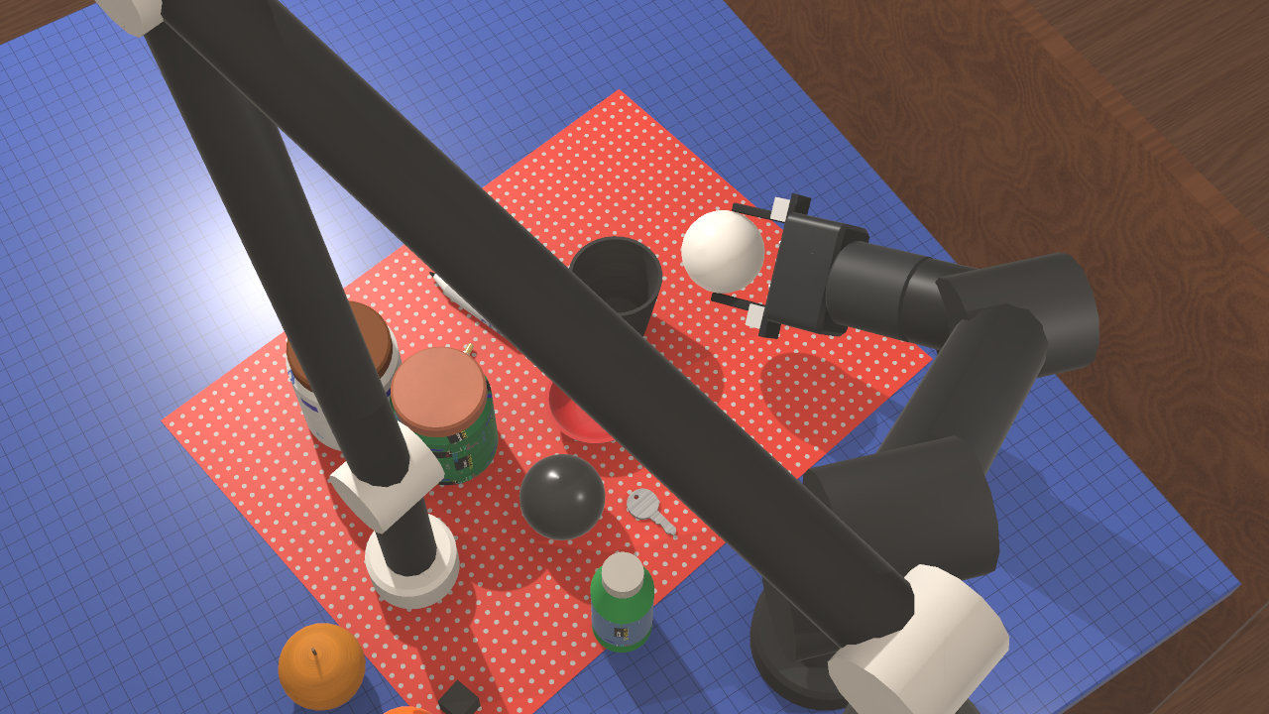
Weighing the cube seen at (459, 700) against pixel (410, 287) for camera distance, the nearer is the cube seen at (459, 700).
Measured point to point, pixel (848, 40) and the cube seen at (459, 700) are 0.79 m apart.
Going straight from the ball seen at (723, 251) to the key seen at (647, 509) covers 0.21 m.
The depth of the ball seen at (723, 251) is 1.19 m.
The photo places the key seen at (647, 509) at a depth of 1.23 m.
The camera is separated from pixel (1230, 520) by 1.38 m.
